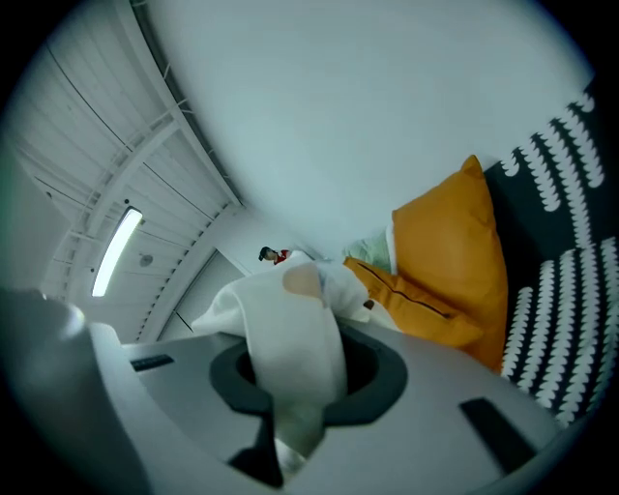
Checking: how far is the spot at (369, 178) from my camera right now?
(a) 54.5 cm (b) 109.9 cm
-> a
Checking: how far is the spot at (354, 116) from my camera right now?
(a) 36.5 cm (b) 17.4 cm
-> a
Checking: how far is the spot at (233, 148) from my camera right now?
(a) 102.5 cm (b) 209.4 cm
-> a
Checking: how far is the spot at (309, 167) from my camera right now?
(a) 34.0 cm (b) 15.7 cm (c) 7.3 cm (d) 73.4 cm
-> d
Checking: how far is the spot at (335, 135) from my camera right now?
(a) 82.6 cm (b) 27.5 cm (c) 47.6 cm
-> c
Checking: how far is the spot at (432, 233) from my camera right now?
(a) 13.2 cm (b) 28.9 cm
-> b
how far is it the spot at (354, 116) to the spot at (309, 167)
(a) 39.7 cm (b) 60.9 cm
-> a
